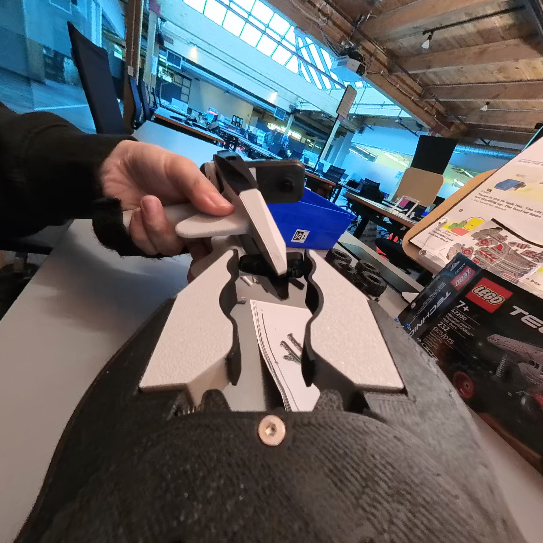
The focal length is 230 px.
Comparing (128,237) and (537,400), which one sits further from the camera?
(537,400)

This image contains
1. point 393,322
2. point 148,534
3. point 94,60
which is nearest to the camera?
point 148,534

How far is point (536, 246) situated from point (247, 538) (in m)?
0.510

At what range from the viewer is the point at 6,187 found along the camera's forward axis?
195 millimetres

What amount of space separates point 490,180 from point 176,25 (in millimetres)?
7146

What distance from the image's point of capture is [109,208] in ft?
0.557

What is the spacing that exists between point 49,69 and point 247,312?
5985 mm

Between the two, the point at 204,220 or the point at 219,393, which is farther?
the point at 204,220

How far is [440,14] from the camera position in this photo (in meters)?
3.121

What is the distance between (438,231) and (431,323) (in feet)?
0.766

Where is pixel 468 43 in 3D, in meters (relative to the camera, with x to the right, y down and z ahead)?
(3.306, -3.817, 3.818)

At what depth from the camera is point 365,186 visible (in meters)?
4.287

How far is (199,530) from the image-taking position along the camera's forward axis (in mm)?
37

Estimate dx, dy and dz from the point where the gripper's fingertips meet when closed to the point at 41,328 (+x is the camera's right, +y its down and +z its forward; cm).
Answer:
(-16.7, 5.6, 1.3)

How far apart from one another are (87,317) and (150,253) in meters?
0.073

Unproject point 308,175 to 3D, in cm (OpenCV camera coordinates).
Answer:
(54.8, -143.2, 340.8)

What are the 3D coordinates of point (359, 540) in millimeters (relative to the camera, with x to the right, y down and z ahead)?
(14, 43, 37)

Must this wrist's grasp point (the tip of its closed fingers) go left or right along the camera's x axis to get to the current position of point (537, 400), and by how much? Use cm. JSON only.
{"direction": "right", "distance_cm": 26.2}

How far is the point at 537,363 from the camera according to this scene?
226 millimetres

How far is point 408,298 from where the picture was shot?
1.622 feet

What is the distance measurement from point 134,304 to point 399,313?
422mm

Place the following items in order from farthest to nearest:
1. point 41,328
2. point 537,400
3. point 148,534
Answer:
1. point 537,400
2. point 41,328
3. point 148,534

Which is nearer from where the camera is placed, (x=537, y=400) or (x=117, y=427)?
(x=117, y=427)

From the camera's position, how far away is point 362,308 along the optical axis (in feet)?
0.287

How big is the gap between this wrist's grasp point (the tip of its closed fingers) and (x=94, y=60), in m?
1.329

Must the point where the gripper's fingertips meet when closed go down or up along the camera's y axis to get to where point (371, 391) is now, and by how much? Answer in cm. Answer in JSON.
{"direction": "down", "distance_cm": 4.7}

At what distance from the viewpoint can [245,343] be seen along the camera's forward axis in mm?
225
